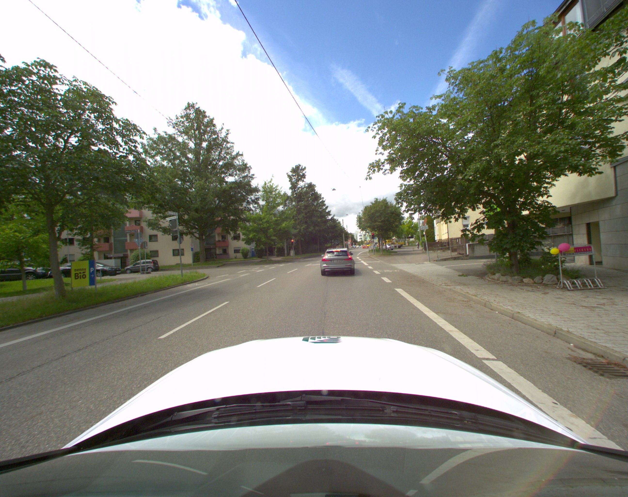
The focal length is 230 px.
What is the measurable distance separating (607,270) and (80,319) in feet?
59.8

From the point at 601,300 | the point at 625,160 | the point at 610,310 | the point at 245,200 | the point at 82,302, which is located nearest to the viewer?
the point at 610,310

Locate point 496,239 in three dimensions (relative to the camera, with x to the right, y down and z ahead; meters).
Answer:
(7.14, -0.29, 9.44)

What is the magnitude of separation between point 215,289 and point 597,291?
13147mm

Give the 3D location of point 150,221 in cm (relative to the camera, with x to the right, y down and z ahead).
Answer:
(-2508, -375, 3510)

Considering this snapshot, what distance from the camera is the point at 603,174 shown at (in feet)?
31.5

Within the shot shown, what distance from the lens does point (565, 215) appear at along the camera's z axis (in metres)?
15.4

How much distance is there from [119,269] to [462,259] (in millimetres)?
29194

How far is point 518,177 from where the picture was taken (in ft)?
28.3

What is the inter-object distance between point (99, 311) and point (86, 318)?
82 cm

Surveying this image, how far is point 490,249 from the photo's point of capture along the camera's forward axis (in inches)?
394

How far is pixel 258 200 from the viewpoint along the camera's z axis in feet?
118

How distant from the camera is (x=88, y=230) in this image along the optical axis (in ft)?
31.8

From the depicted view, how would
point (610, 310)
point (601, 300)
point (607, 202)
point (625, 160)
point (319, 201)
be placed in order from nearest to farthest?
point (610, 310) → point (601, 300) → point (625, 160) → point (607, 202) → point (319, 201)

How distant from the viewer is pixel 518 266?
30.3ft

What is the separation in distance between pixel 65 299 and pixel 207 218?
2545cm

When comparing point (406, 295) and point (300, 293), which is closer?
point (406, 295)

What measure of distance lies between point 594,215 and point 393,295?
10996 millimetres

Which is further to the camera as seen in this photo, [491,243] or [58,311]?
[491,243]

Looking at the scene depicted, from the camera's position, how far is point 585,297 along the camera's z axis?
6068 mm

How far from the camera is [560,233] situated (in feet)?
66.5

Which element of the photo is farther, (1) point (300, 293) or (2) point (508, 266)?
(2) point (508, 266)

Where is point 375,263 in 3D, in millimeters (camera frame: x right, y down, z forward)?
(4764, 1377, 19526)
